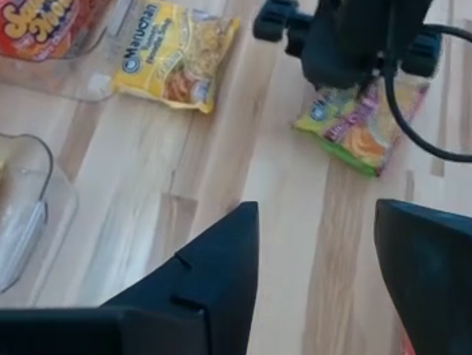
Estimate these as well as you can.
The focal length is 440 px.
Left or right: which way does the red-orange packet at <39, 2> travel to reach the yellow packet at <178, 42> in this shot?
right
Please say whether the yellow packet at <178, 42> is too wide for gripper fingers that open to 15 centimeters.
no
